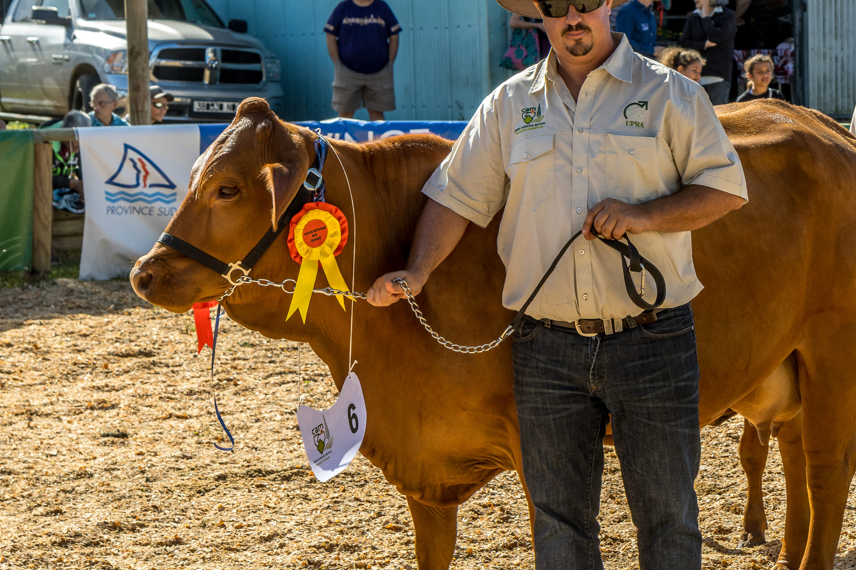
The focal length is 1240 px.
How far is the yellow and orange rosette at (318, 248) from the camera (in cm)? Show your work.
Endpoints: (308, 203), (305, 322)
Physical size ≈ 35.8 cm
Size in the image = √((308 − 305)² + (322 − 203)²) = 119 px
Distance from the camera = focal length × physical size / size in the image = 1240 × 35.8 / 119 = 373.0 cm
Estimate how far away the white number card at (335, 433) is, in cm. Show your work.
Endpoints: (354, 372), (320, 480)
Physical size ≈ 33.8 cm
Size in the image = √((354 − 320)² + (480 − 372)²) = 113 px
Distance from the camera = focal length × physical size / size in the image = 1240 × 33.8 / 113 = 370.9 cm
